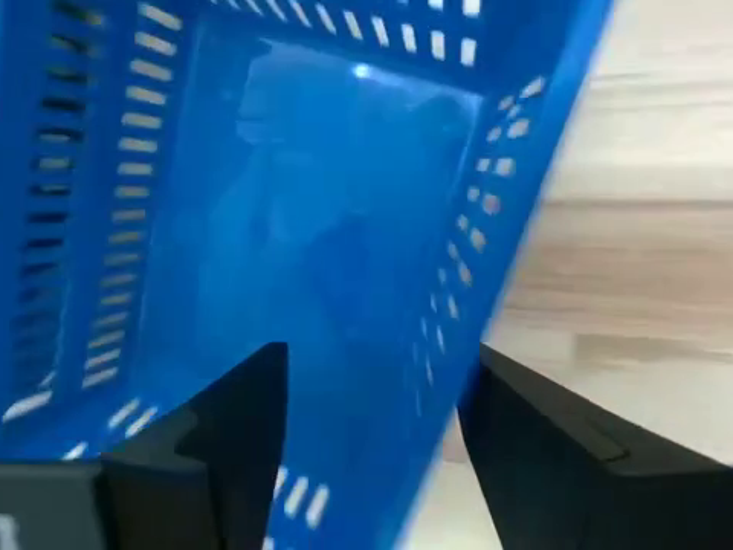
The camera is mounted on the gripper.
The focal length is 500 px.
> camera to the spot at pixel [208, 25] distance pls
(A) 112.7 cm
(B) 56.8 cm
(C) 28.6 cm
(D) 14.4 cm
D
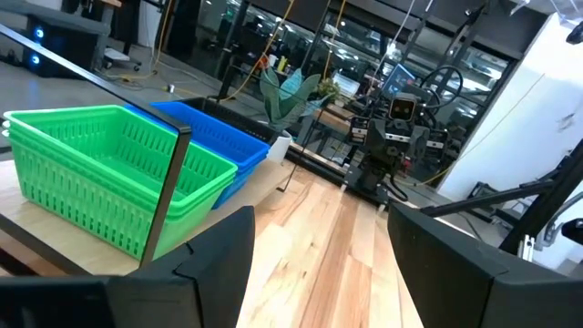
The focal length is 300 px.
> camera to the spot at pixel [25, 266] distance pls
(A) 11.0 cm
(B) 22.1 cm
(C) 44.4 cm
B
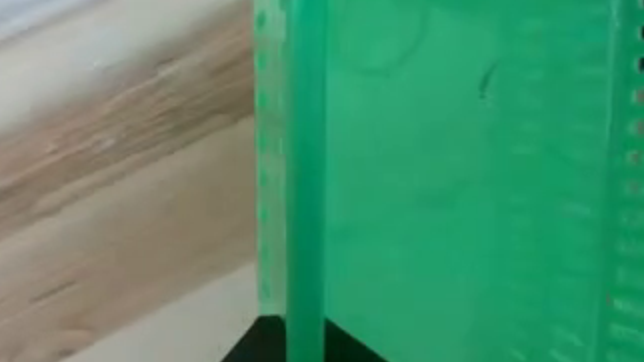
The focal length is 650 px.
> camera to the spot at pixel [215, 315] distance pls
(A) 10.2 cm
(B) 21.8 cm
B
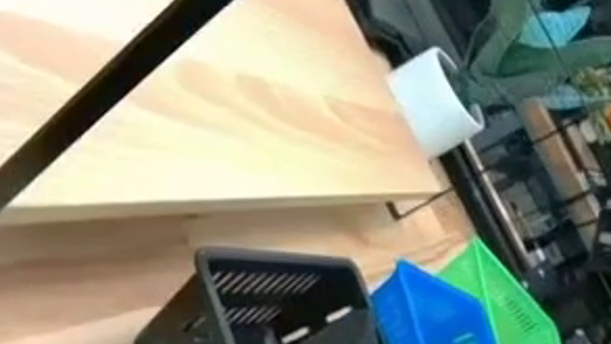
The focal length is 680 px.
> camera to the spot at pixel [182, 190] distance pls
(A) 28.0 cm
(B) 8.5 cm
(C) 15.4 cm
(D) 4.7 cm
A
